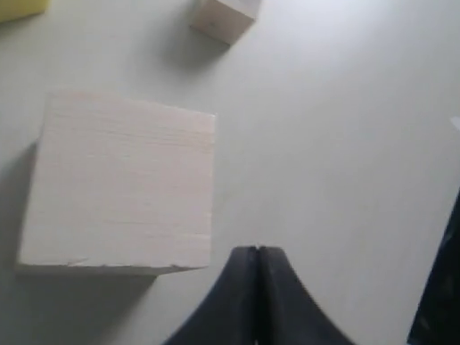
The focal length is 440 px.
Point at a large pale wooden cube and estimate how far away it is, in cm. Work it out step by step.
Pixel: (120, 195)
Endpoints: (32, 181), (211, 187)
Apparent size = √((211 − 32)² + (187 − 181)²) = 179 px
Real size ≈ 7.9 cm
Depth = focal length × real size ÷ apparent size = 440 × 7.9 ÷ 179 = 19.4 cm
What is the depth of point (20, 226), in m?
0.246
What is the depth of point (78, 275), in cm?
25.3
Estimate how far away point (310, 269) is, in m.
0.330
